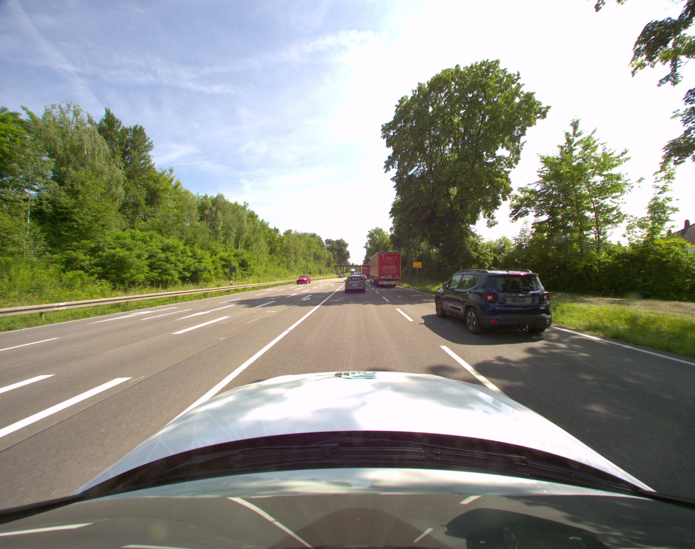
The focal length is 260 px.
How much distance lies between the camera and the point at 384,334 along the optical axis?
661cm

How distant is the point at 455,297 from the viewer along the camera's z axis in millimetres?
7720

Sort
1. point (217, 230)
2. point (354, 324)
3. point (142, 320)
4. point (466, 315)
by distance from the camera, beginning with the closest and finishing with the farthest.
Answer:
1. point (466, 315)
2. point (354, 324)
3. point (142, 320)
4. point (217, 230)

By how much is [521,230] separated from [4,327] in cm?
3037

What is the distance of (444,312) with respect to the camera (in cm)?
881

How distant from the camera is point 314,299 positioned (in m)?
16.5

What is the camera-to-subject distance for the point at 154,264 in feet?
75.7

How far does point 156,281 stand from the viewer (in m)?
23.2

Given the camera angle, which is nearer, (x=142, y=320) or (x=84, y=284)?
(x=142, y=320)

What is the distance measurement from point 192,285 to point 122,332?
74.0 feet

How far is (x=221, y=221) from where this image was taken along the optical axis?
39.3 metres

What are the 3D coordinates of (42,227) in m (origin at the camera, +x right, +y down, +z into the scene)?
(-22.54, -3.24, 18.93)

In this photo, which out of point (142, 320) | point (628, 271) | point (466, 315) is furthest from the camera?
point (628, 271)

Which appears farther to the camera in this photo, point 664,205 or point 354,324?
point 664,205

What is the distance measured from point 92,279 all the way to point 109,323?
36.7 ft

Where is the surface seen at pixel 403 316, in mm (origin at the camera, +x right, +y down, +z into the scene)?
(1843, 1563, 9378)

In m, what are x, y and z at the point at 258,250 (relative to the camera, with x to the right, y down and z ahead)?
(-18.87, -4.47, 52.01)

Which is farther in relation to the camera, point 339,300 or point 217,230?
point 217,230

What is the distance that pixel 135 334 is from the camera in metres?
7.57

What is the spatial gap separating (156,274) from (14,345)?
1822 cm

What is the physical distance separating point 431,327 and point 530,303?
2.56 meters

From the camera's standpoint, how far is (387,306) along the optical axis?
12297mm

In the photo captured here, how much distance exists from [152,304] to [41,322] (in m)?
5.98
